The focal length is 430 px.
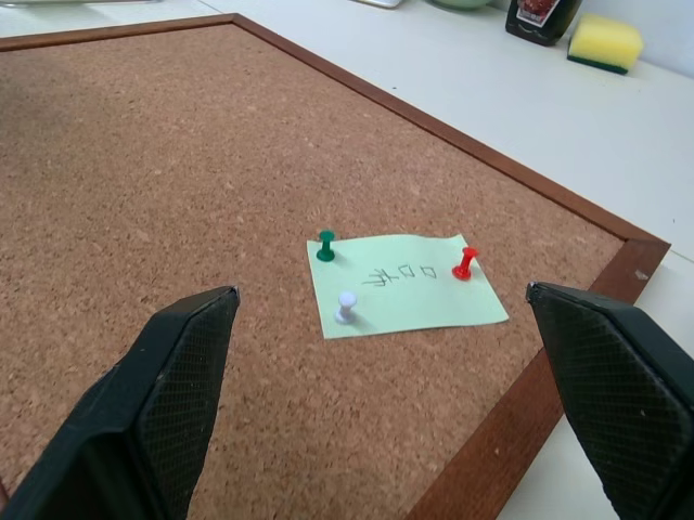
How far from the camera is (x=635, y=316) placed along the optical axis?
2.92 inches

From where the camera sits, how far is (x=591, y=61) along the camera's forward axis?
0.462 m

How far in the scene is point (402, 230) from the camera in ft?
0.655

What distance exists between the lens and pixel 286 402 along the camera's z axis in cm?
13.1

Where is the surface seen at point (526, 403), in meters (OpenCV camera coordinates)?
(0.061, 0.047, 0.141)

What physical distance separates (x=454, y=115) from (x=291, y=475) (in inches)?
11.03

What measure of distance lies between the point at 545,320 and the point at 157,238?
145 millimetres

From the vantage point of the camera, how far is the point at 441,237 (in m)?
0.199

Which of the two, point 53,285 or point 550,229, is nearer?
point 53,285

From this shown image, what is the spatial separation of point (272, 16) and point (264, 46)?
0.352 ft

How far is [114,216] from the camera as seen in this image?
0.179m

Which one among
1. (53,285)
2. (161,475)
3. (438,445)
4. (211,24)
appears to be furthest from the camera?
(211,24)

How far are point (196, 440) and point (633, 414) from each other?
0.234 ft

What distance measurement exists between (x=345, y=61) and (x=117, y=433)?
37.1 centimetres

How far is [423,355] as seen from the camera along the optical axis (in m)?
0.151

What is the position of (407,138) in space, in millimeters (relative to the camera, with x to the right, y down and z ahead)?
(40, -76, 264)

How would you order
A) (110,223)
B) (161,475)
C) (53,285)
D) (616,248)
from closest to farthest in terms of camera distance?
(161,475) < (53,285) < (110,223) < (616,248)

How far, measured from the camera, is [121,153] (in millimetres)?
212

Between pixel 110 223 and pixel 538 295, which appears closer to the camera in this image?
pixel 538 295

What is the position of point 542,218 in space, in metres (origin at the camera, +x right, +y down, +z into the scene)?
(0.104, -0.022, 0.221)

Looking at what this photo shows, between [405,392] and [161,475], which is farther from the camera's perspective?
[405,392]

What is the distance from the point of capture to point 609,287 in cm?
18.9

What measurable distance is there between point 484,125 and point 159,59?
23.8 cm
